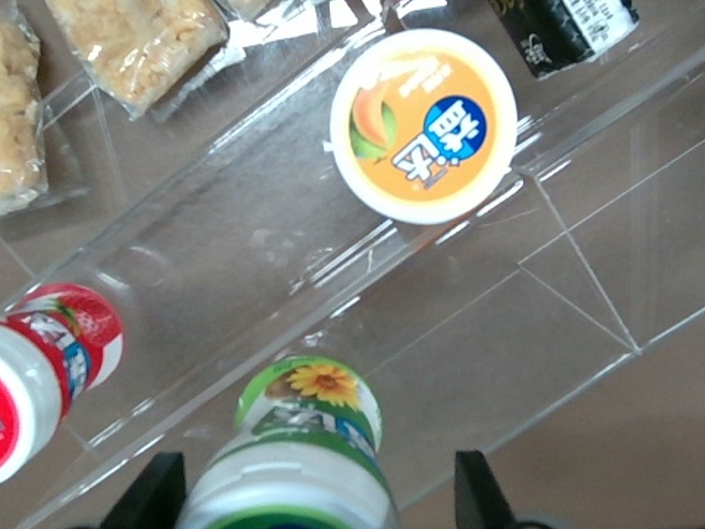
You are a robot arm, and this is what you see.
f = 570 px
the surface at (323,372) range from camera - 7.3 in
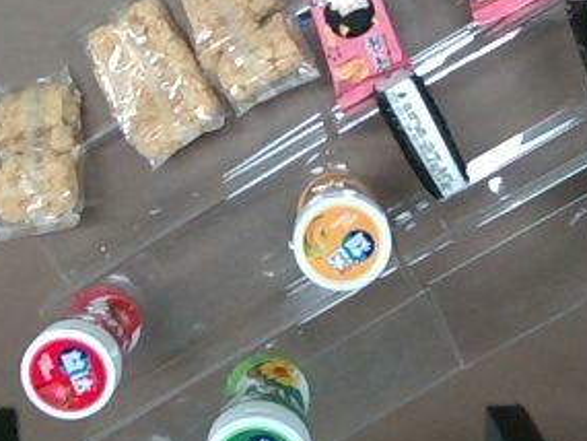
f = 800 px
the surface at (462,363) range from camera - 25.0 in
